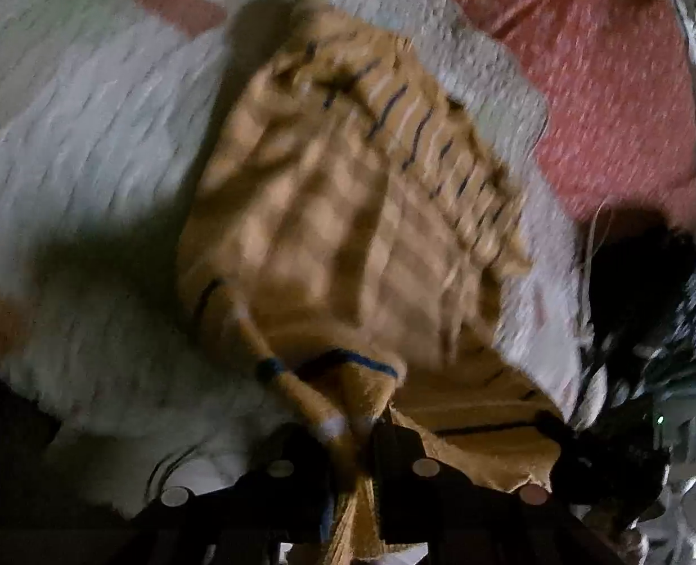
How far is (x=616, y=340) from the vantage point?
941mm

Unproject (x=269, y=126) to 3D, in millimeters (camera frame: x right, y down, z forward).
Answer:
(-54, -109, 218)

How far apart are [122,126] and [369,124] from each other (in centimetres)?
18.8

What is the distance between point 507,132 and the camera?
55.8 cm

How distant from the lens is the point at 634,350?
91.8 cm

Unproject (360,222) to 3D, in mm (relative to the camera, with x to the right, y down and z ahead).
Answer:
(9, -43, 245)

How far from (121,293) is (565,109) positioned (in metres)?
0.768

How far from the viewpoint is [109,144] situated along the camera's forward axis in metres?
0.161

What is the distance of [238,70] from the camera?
22.9cm

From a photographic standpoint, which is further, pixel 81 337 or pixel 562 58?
pixel 562 58

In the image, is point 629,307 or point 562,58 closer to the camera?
point 562,58

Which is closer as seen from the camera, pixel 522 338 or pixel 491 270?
pixel 491 270

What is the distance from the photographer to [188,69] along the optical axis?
20.2 centimetres

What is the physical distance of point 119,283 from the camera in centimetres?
16.5

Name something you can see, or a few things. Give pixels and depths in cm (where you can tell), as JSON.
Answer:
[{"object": "white quilted blanket", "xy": [46, 157]}, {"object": "red patterned bedcover", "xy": [609, 72]}, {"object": "striped yellow sweater", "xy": [356, 247], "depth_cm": 23.9}]

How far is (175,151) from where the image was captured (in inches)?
7.42

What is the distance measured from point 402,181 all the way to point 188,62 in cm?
20.4

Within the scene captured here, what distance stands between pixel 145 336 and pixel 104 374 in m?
0.034
